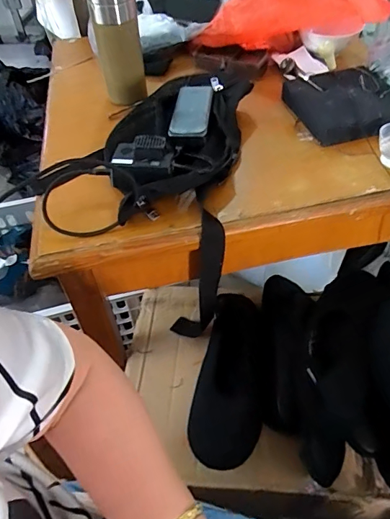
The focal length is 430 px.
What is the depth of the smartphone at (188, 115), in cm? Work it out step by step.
Edges: (190, 85), (190, 138)
Real span across the view ≈ 7.5 cm
Apparent span = 138 - 85 = 53 px
Depth = focal length × real span / apparent span = 430 × 7.5 / 53 = 60.8 cm
